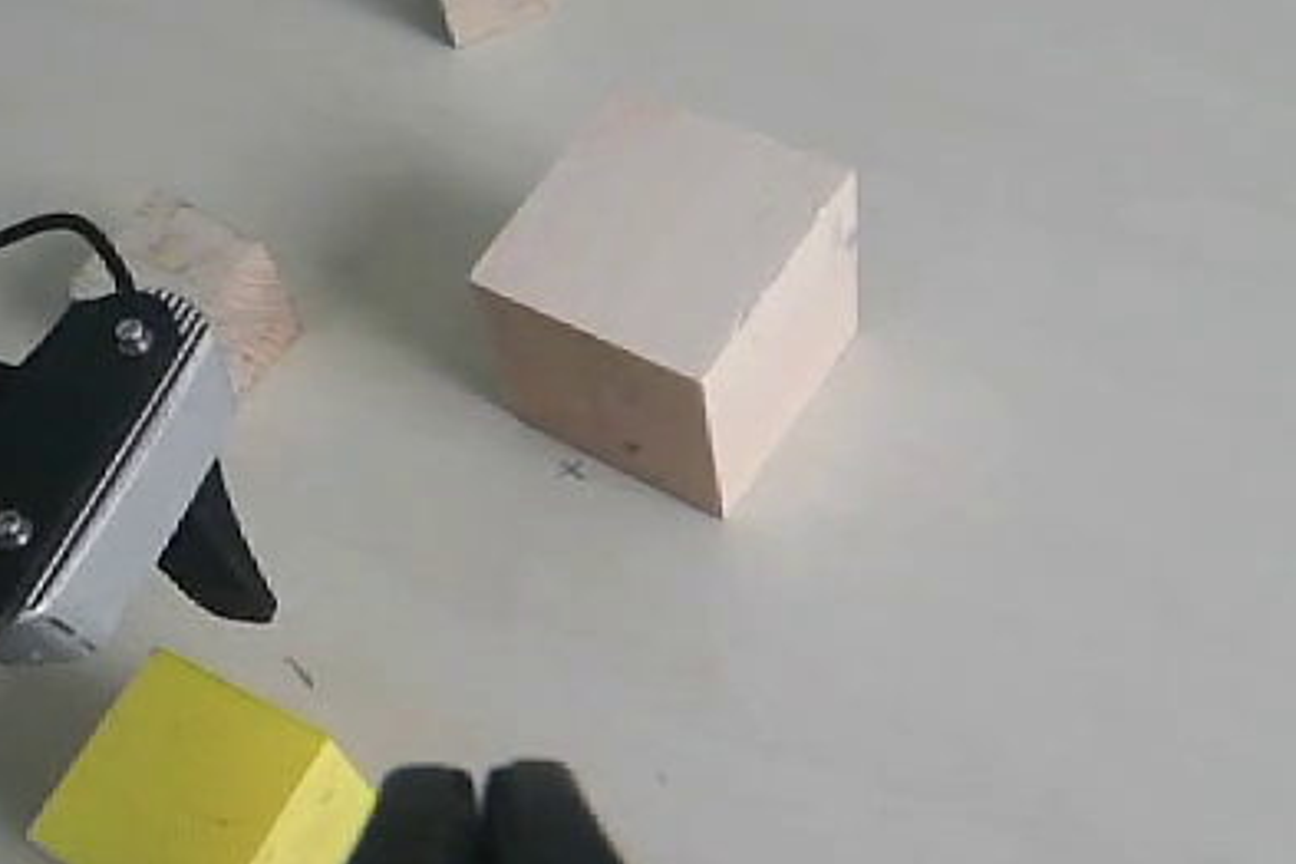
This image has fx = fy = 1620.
The gripper's maximum opening is 3 inches. Is the grained light-wood cube near (674, 281) too wide to go between the fingers?

yes

If you use the yellow cube near (206, 809) as a reference, is the grained light-wood cube near (674, 281) on the left or the right in the photo?

right

The grained light-wood cube near (674, 281) won't move. To reach it, does the yellow cube near (206, 809) go up or down in the image?

up

